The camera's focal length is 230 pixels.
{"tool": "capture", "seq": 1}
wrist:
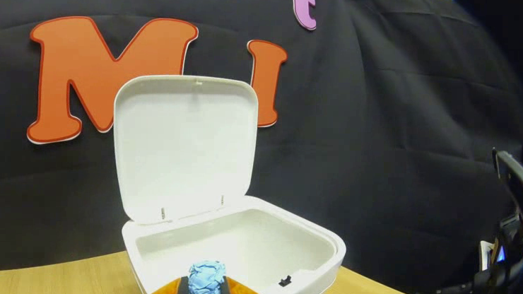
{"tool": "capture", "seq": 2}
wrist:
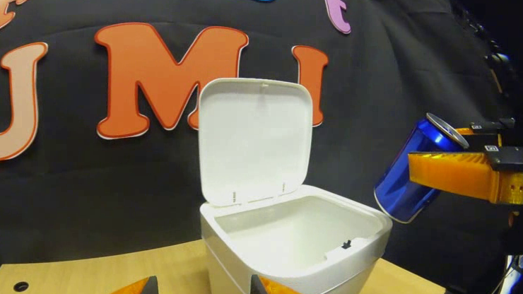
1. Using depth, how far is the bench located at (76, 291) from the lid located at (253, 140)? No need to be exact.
roughly 61 centimeters
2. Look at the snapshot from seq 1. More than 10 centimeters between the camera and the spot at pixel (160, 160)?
yes
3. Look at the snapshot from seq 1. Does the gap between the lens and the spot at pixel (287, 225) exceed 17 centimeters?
yes
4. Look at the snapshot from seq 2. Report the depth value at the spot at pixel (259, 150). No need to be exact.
About 34 centimeters from the camera.
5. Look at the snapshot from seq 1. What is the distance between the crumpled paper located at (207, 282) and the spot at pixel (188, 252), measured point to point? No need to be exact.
Around 19 centimeters, point to point.
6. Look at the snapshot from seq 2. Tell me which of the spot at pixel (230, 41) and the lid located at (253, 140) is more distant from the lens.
the spot at pixel (230, 41)
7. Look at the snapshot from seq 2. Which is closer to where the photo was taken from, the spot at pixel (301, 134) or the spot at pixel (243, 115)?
That would be the spot at pixel (243, 115).
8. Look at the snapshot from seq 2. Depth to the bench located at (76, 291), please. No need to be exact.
It's 31 centimeters away.
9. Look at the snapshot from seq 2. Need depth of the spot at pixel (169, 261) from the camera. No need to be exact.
56 centimeters.
